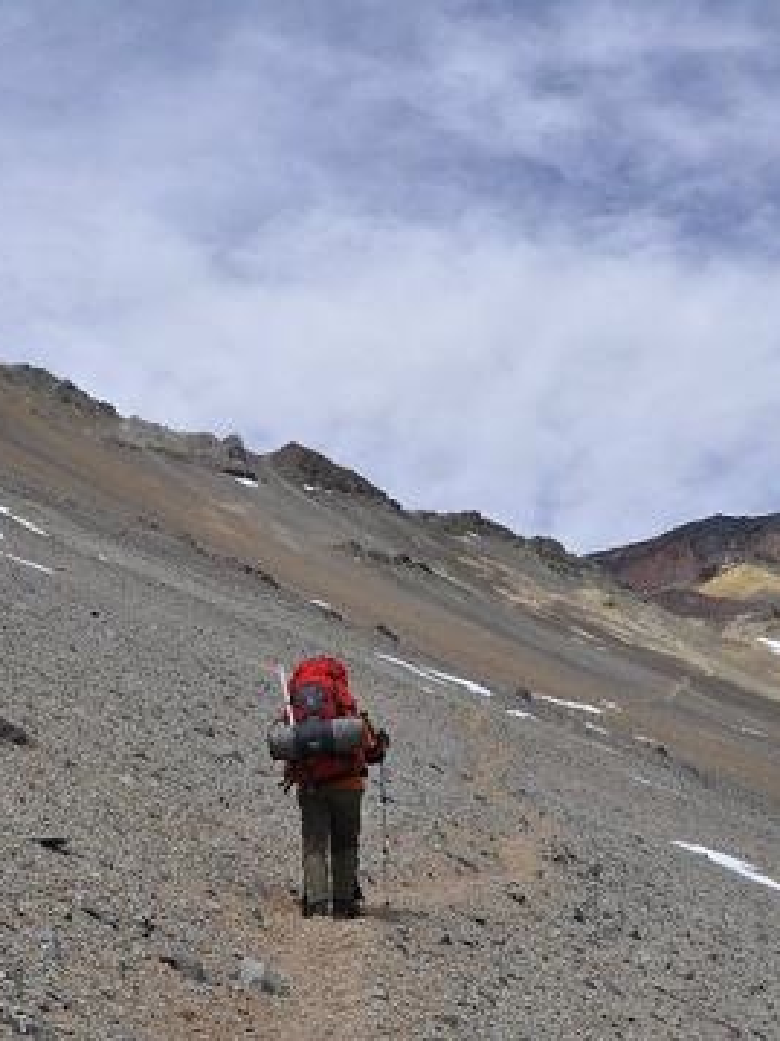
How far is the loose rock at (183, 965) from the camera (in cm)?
997.7
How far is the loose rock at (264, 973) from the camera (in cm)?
1018.8
